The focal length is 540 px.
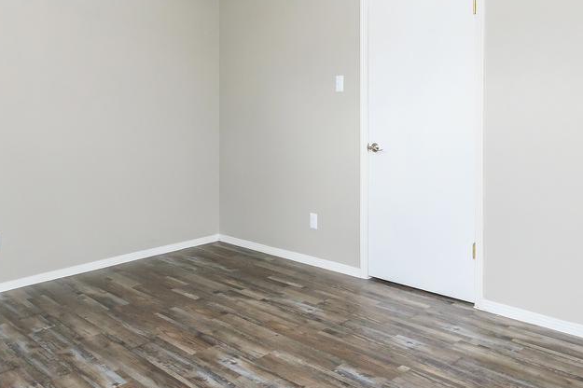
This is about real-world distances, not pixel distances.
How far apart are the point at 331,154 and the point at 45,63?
2.23 metres

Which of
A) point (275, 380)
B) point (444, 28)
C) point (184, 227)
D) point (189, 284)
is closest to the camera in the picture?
point (275, 380)

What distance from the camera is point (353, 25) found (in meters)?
3.88

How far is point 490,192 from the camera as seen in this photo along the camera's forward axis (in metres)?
3.22

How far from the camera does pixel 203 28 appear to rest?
490 cm

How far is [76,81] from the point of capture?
4.18m

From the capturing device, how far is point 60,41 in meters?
4.05

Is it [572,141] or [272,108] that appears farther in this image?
[272,108]

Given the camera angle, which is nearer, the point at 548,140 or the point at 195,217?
the point at 548,140

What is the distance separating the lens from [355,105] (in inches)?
156

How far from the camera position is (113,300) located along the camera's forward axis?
12.1 ft

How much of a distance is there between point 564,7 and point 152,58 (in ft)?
10.6

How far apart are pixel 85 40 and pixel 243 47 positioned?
1323 millimetres

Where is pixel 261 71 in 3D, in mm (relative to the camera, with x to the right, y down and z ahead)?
(-255, -1086, 4653)

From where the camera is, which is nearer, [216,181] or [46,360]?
[46,360]

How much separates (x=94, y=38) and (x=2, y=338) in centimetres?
228

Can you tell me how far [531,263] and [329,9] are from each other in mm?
2327

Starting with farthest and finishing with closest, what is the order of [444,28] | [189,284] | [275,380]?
[189,284] > [444,28] > [275,380]

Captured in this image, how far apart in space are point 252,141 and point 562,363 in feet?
9.97

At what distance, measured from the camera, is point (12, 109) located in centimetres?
390

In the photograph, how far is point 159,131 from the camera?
471cm

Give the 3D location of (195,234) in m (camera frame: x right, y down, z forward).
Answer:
(-0.87, 0.35, 5.08)

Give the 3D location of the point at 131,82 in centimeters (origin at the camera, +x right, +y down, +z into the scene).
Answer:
(-132, -94, 448)
